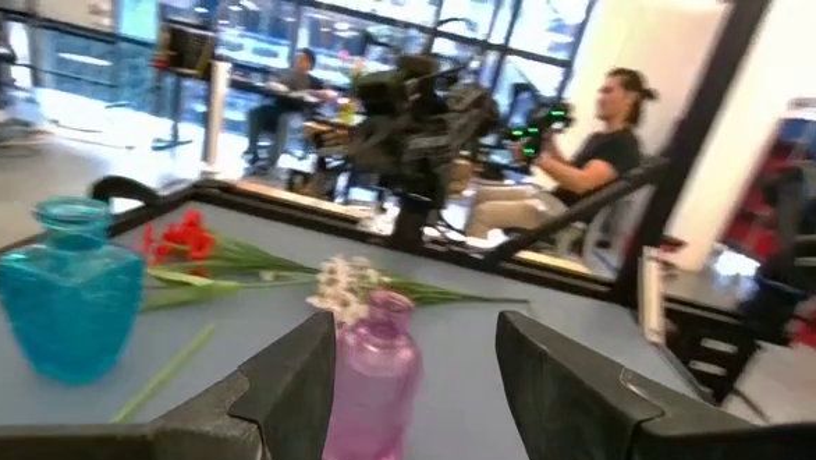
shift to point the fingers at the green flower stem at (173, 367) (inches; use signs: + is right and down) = -7.0, 6.3
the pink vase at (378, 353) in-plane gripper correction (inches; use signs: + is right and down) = -0.3, 3.8
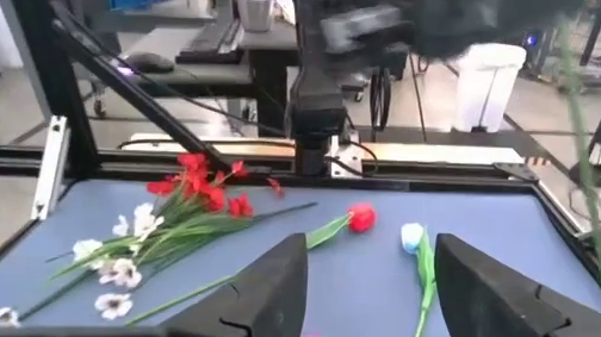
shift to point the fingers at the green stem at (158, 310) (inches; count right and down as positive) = -7.8, 8.2
